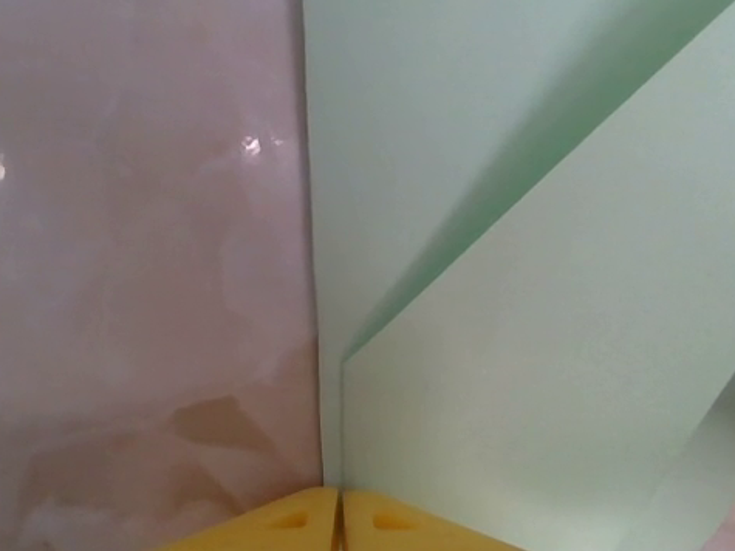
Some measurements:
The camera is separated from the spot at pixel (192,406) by 8.0 cm.
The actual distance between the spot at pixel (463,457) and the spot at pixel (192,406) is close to 4.5 cm.
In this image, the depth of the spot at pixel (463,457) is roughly 9.9 cm.
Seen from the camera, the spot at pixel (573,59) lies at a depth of 8.7 cm.
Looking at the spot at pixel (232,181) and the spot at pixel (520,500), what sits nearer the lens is the spot at pixel (232,181).
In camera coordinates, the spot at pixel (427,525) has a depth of 7.7 cm.
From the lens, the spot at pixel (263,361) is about 8.2 cm away.
